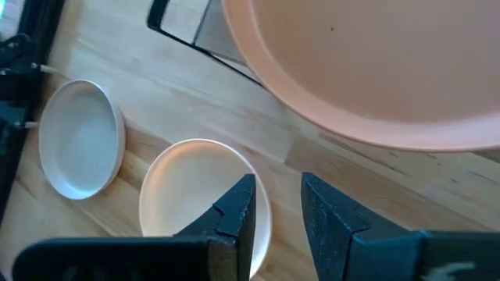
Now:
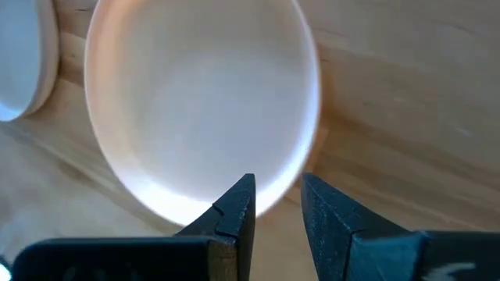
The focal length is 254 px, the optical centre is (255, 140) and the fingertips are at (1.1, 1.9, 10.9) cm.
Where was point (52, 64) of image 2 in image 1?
[118, 167]
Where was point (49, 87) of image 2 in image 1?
[111, 181]
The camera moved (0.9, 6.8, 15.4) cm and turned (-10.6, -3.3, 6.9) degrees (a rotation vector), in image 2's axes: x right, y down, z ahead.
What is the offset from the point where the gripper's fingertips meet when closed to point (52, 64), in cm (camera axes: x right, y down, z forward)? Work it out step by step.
Same point in image 1: (118, 167)
Lens distortion: small
Without the rotation = (118, 167) rotated by (10.6, 3.3, -6.9) degrees = (139, 135)
Disparity in x = 139 - 52 = 87 px
Pixels from centre = 139 - 255 = -116 px
Depth = (focal length × move right - pixels from centre × move ahead) / disparity = (254 × 0.9 - (-116) × 15.4) / 87 = (228.6 - (-1786.4)) / 87 = 2015 / 87 = 23.2 cm
Right of the camera ≈ -18.8 cm
Down from the camera ≈ -7.1 cm
From the fingertips = (right, down, depth) - fingertips = (-18.8, -7.1, 23.2) - (1.1, 1.9, 10.9) = (-19.9, -9.0, 12.3) cm
Between the fingers? no
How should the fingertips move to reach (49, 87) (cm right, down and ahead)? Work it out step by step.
Same point in image 1: (111, 181)
Lens distortion: small
Without the rotation = (111, 181) rotated by (10.6, 3.3, -6.9) degrees = (135, 149)
Disparity in x = 135 - 49 = 86 px
Pixels from centre = 135 - 255 = -120 px
Depth = (focal length × move right - pixels from centre × move ahead) / disparity = (254 × 0.9 - (-120) × 15.4) / 86 = (228.6 - (-1848)) / 86 = 2076.6 / 86 = 24.1 cm
Right of the camera ≈ -19.8 cm
Down from the camera ≈ -5.2 cm
From the fingertips = (right, down, depth) - fingertips = (-19.8, -5.2, 24.1) - (1.1, 1.9, 10.9) = (-20.9, -7.1, 13.2) cm
Between the fingers? no
